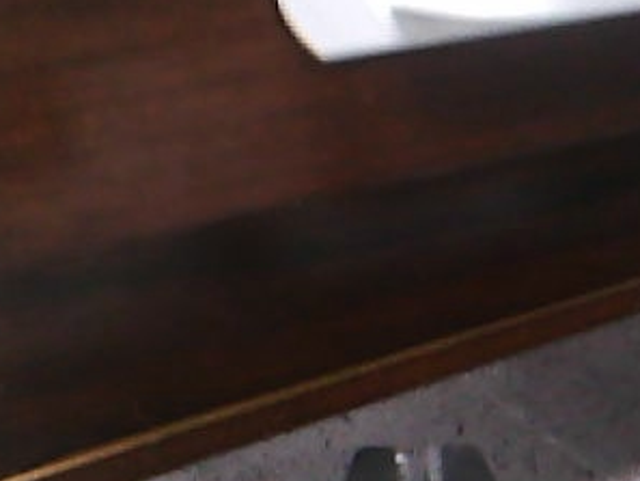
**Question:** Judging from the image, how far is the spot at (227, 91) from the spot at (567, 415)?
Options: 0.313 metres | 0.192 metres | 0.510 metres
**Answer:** 0.192 metres

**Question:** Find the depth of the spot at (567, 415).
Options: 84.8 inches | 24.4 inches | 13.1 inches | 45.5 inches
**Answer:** 13.1 inches

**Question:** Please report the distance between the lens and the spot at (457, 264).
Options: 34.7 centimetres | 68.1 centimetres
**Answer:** 34.7 centimetres

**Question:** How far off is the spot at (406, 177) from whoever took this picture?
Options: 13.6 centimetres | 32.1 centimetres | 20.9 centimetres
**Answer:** 20.9 centimetres

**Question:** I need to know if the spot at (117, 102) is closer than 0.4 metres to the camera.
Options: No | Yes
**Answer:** Yes

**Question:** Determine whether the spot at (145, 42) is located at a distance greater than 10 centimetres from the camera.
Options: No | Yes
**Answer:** Yes

